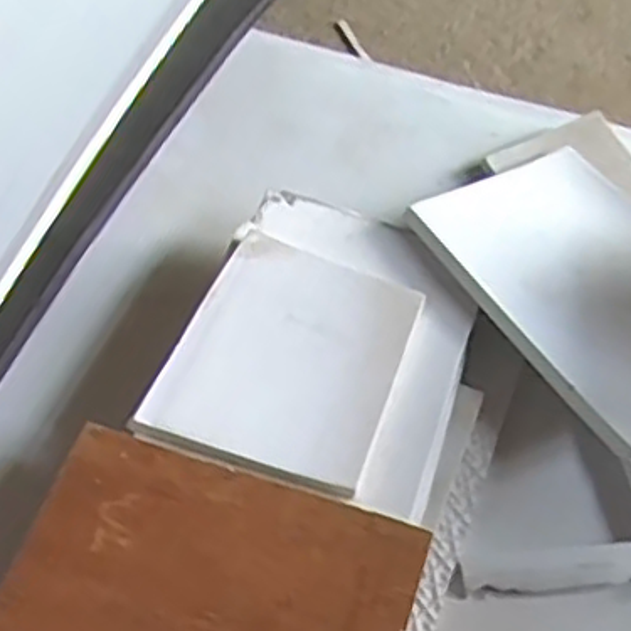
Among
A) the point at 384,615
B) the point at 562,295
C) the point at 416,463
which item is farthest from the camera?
the point at 562,295

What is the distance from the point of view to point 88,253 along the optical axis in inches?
29.20

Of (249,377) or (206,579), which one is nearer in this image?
(206,579)

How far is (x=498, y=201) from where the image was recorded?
695mm

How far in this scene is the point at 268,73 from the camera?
832 mm

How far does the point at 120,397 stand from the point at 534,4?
2.088 ft

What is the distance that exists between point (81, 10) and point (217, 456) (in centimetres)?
43.4

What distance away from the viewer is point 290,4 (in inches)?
40.26

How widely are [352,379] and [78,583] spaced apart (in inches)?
8.25

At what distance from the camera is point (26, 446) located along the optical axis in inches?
25.80

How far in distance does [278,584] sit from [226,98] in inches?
17.24

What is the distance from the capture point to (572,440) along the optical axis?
627 mm

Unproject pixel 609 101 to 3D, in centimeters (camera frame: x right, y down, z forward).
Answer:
(29.5, -21.4, 95.2)

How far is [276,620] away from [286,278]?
23.2 centimetres

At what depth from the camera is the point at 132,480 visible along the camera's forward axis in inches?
22.33

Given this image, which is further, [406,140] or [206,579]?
[406,140]

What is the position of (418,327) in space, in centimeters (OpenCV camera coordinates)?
(7.0, 0.8, 64.0)

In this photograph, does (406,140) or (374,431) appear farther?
(406,140)

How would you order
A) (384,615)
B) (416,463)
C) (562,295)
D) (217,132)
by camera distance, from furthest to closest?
1. (217,132)
2. (562,295)
3. (416,463)
4. (384,615)

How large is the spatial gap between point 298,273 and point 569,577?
10.65 inches

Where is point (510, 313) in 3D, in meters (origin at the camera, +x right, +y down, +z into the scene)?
(0.132, -0.001, 0.638)

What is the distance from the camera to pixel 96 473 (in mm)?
571

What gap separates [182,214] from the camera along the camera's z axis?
76.9 centimetres
